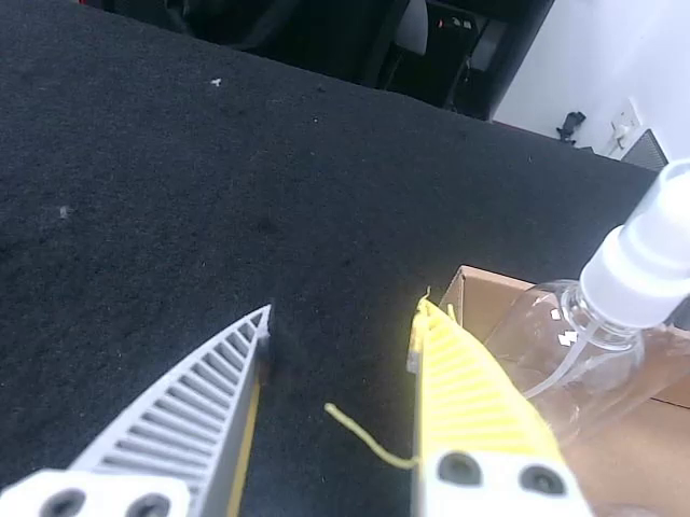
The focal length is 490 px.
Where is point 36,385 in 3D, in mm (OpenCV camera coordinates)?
(-118, 54, 195)

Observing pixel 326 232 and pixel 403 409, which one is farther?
pixel 326 232

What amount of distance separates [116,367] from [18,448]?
43 millimetres

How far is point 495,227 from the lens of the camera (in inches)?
12.63

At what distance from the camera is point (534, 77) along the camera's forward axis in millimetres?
1318

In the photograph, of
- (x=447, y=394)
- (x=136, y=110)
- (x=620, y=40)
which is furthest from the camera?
(x=620, y=40)

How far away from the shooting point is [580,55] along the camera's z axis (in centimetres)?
123.6

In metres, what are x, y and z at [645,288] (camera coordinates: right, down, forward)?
(0.081, 0.010, 0.127)

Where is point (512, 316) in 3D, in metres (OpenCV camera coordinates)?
(0.066, 0.024, 0.178)

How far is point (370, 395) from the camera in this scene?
223 millimetres

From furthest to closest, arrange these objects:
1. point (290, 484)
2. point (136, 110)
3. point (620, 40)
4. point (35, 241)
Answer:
point (620, 40) → point (136, 110) → point (35, 241) → point (290, 484)

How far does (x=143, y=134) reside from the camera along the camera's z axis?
11.97 inches

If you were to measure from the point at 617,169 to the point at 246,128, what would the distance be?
299 millimetres

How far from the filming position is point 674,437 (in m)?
0.24

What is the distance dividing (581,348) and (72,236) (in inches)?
8.99

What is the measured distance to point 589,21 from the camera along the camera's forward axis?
119.9cm

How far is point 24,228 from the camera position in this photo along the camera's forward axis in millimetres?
240

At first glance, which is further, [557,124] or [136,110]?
[557,124]

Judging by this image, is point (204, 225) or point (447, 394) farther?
point (204, 225)

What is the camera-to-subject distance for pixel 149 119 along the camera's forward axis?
1.034 ft

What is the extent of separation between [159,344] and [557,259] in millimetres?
244

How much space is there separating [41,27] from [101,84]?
0.09m
